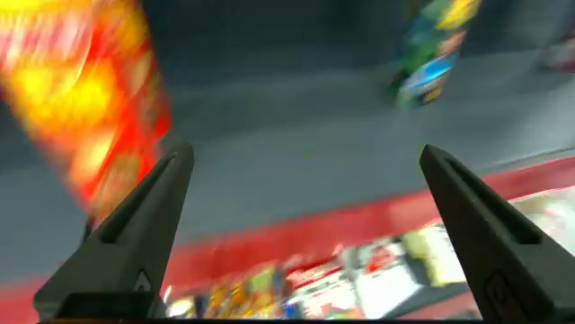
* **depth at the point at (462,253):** 9.8 cm
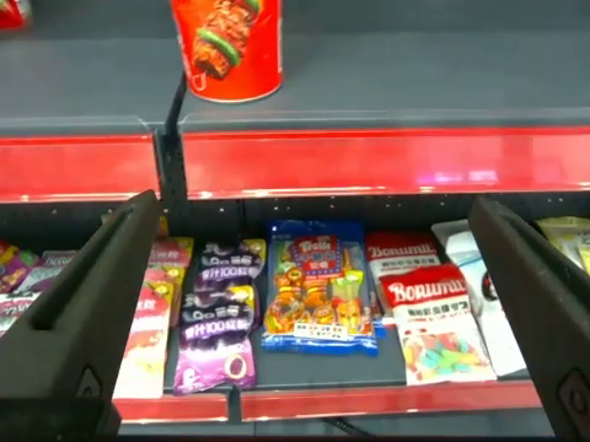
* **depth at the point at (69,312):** 8.2 cm
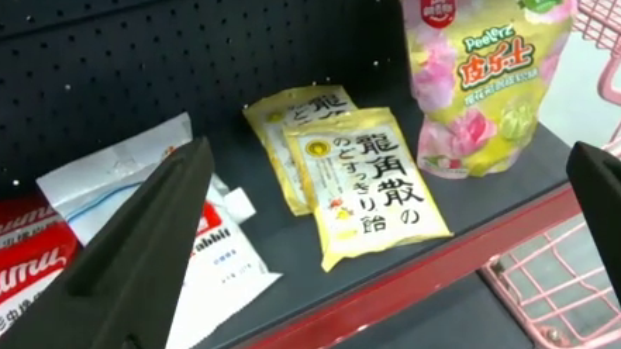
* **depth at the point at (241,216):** 47.4 cm
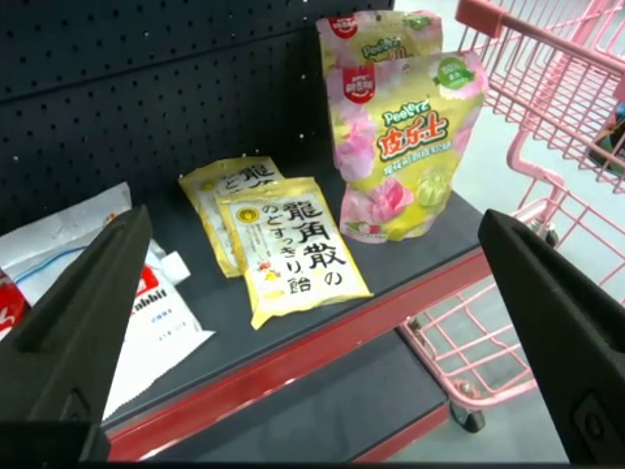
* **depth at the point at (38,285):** 40.3 cm
